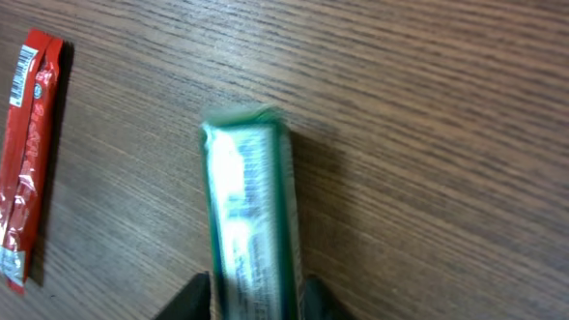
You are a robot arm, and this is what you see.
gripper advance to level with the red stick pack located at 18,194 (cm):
8.4
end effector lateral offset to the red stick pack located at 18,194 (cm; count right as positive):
-13.7
